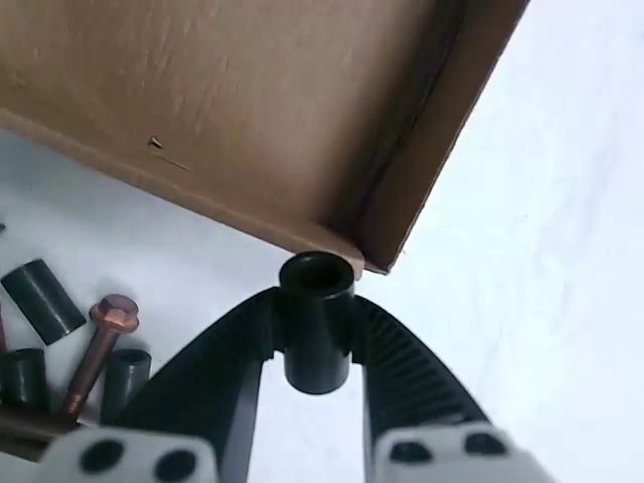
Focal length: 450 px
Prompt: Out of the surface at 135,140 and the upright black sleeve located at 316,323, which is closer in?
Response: The upright black sleeve located at 316,323.

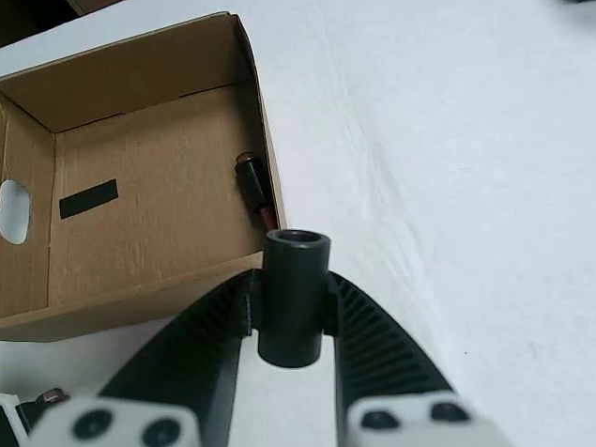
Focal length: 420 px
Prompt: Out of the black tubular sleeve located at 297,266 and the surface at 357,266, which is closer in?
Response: The black tubular sleeve located at 297,266.

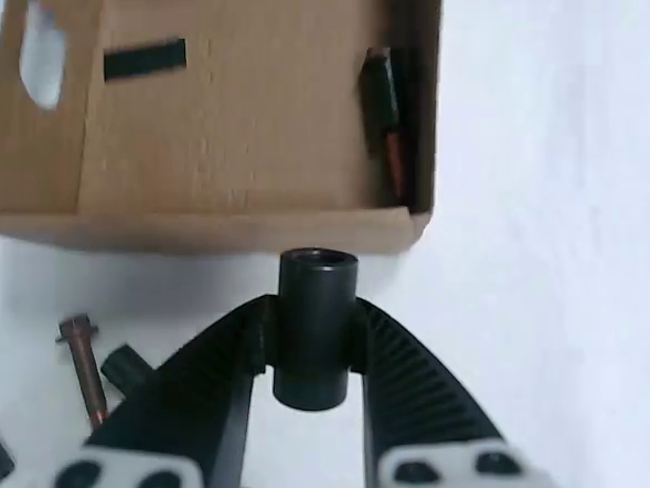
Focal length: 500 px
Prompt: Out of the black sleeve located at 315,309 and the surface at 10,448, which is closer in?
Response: The black sleeve located at 315,309.

